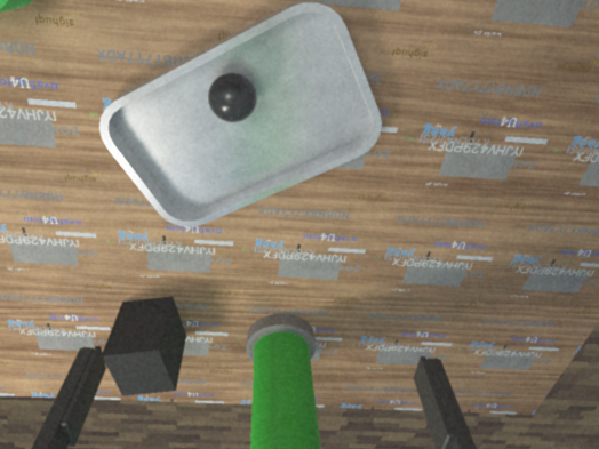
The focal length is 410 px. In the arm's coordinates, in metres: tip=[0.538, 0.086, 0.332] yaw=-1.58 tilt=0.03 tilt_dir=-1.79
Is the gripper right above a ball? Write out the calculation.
Ball: pixel (232, 97)
Where the gripper would land: (261, 86)
Offset right in the picture ≈ -0.024 m
Offset up in the picture ≈ 0.003 m
Picture right, in the arm's axes = (cos(yaw), sin(yaw)) = (cos(-1.58), sin(-1.58)) = (-0.009, -1.000)
Picture up, in the arm's axes = (-sin(yaw), cos(yaw)) = (1.000, -0.009)
Move = offset right × picture right + offset up × picture up = -0.024 × (-0.009, -1.000) + 0.003 × (1.000, -0.009) = (0.003, 0.024) m
New position = tip + move = (0.538, 0.086) + (0.003, 0.024) = (0.541, 0.110) m
Length of the move = √(0.003² + 0.024²) = 0.024 m
Lined up (within 0.02 m)? 0.024 ≥ 0.02, so no
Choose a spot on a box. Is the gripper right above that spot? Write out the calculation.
Box: pixel (145, 346)
Where the gripper would land: (261, 86)
Offset right in the picture ≈ -0.118 m
Offset up in the picture ≈ -0.268 m
Picture right, in the arm's axes = (cos(yaw), sin(yaw)) = (cos(-1.58), sin(-1.58)) = (-0.009, -1.000)
Picture up, in the arm's axes = (-sin(yaw), cos(yaw)) = (1.000, -0.009)
Move = offset right × picture right + offset up × picture up = -0.118 × (-0.009, -1.000) + (-0.268) × (1.000, -0.009) = (-0.267, 0.120) m
New position = tip + move = (0.538, 0.086) + (-0.267, 0.120) = (0.271, 0.206) m
Length of the move = √((-0.267)² + 0.120²) = 0.293 m
Lined up (within 0.02 m)? 0.293 ≥ 0.02, so no
